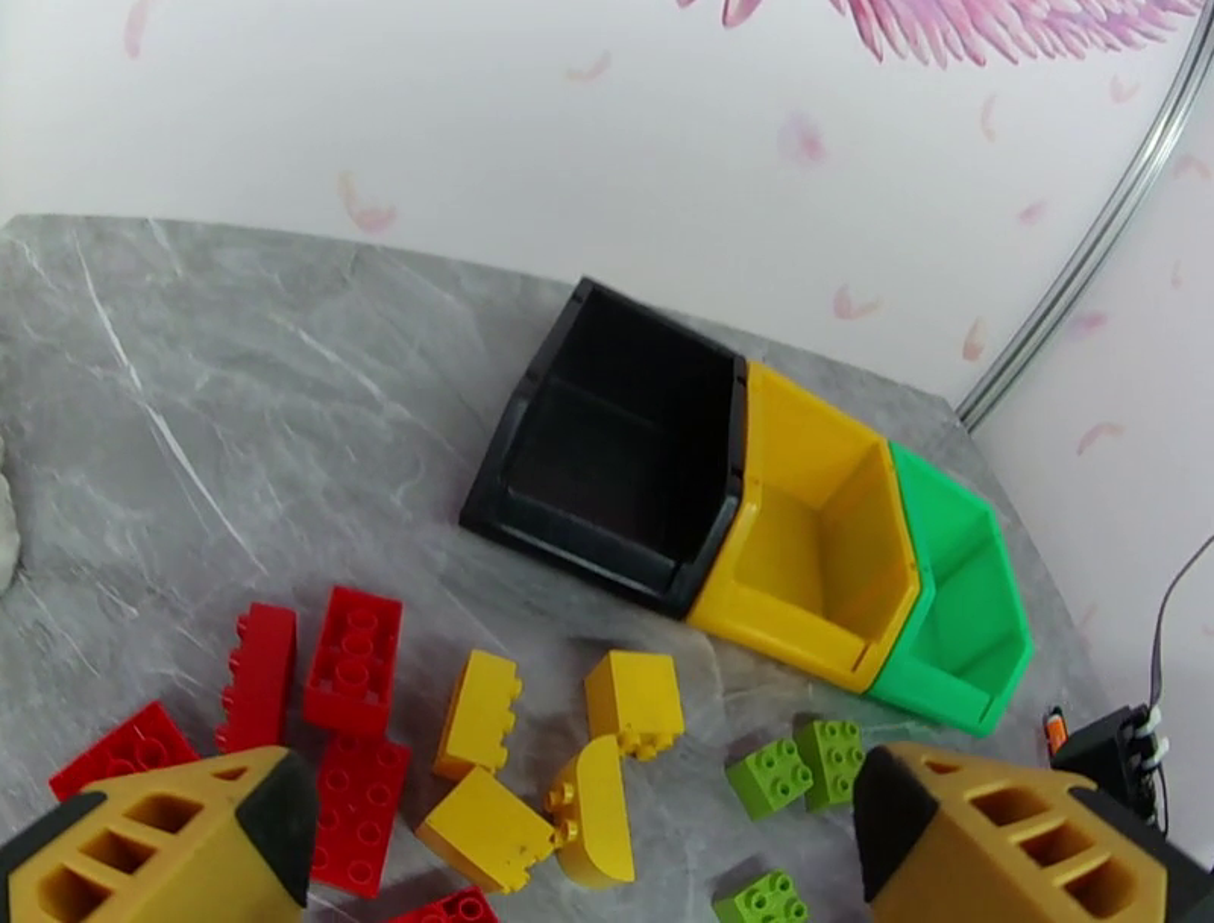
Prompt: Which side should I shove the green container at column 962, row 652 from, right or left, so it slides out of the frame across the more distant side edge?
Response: right

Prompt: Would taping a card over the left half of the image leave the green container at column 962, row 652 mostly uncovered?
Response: yes

